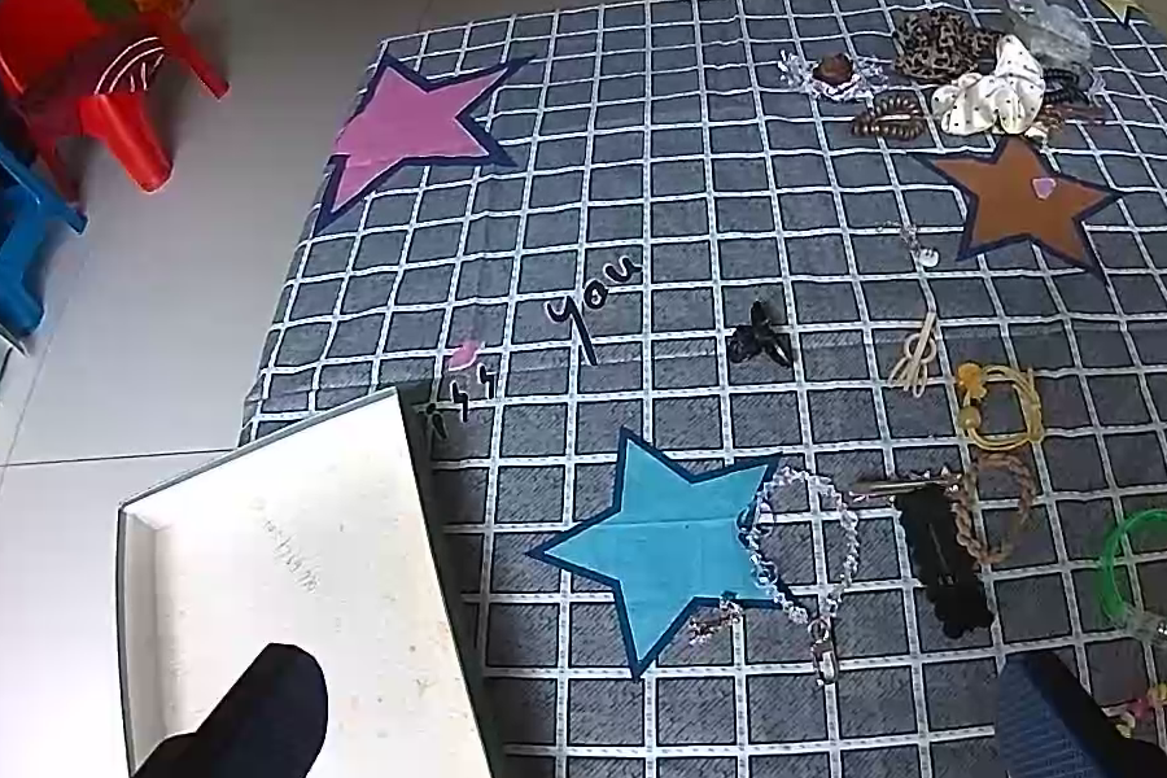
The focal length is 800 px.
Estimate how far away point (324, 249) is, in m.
0.54
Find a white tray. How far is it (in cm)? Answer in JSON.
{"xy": [297, 540], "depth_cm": 41.7}
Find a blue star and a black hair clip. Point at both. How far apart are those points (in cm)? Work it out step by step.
Blue star: at (664, 545), depth: about 39.8 cm
Black hair clip: at (751, 340), depth: about 43.8 cm
Offset in the image plane: about 11.7 cm
Depth offset = 43.8 - 39.8 = 4.0 cm
Distance = sqrt(offset in the image plane^2 + depth offset^2) = sqrt(11.7^2 + 4.0^2) = 12.4 cm
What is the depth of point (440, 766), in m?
0.35
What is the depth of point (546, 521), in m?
0.41
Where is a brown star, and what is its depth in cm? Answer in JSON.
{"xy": [1018, 200], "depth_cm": 49.1}
